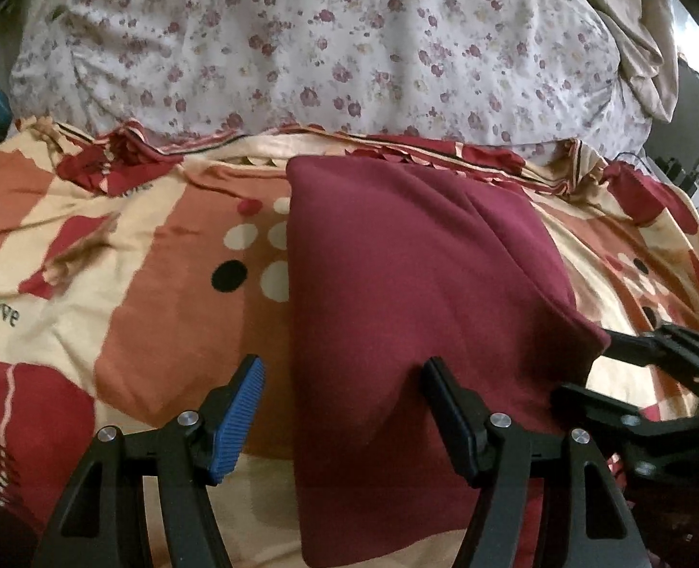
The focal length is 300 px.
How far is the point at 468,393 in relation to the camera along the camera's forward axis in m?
0.087

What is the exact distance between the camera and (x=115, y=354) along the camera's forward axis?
0.148 metres

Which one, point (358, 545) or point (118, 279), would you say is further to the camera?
point (118, 279)

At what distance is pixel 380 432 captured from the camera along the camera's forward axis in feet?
0.329

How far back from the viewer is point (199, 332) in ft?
0.562

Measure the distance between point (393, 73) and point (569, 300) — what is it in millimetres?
389

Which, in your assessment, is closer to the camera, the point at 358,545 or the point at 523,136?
the point at 358,545

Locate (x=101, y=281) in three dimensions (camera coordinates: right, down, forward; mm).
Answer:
(-206, -3, 183)

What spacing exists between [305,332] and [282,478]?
3.24 inches

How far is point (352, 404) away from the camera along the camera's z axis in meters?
0.104

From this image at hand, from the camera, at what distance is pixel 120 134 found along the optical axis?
301mm

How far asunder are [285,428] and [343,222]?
0.117m

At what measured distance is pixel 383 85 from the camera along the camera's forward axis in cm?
36.1

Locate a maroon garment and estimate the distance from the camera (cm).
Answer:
(408, 312), 12.9 cm

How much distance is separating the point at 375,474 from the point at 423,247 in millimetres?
113

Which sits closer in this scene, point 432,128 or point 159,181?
point 159,181

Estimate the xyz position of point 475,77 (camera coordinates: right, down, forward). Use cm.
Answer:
(21.0, -34.3, 37.2)

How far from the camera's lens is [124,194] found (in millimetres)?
288
